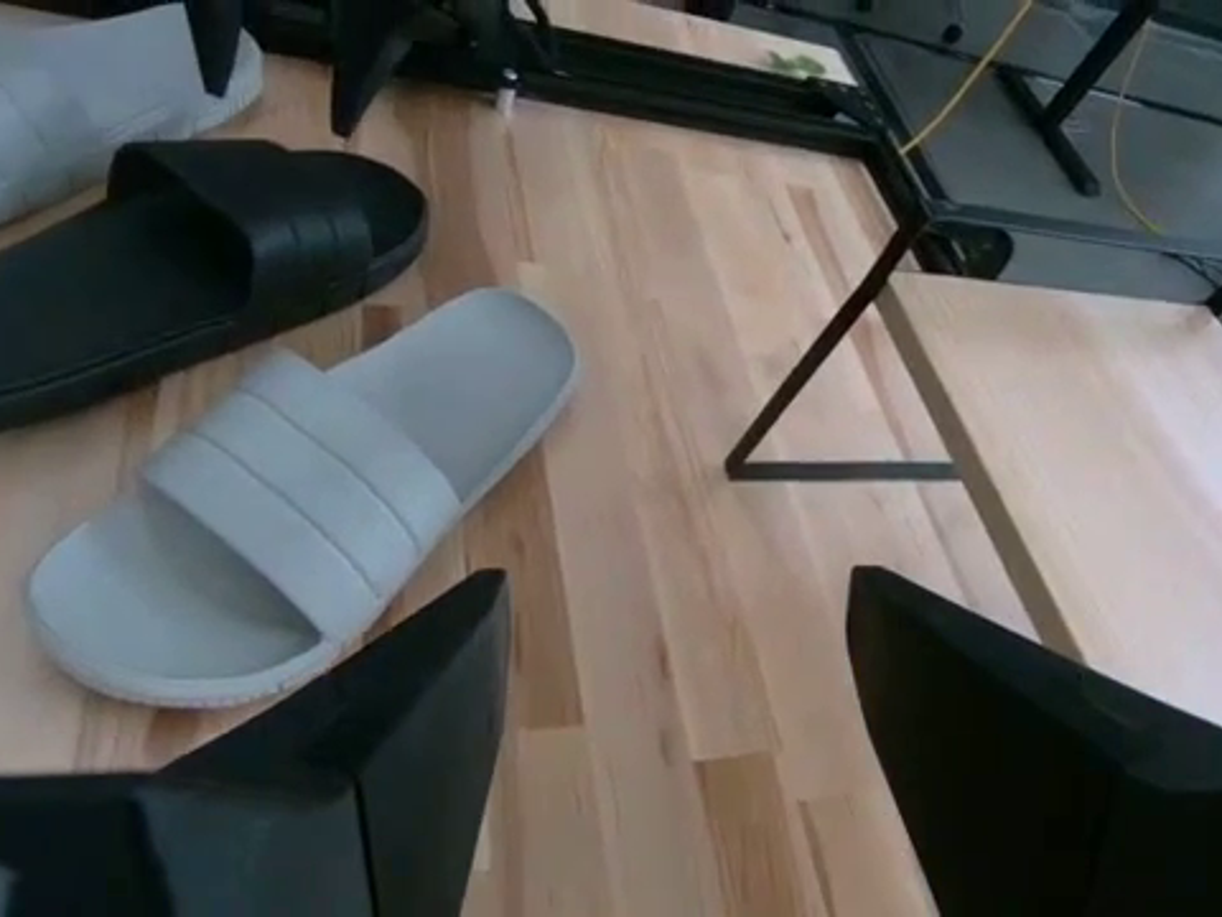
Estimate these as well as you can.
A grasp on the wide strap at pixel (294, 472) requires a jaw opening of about 9.3 cm.
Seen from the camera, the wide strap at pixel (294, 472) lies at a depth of 29.8 cm.
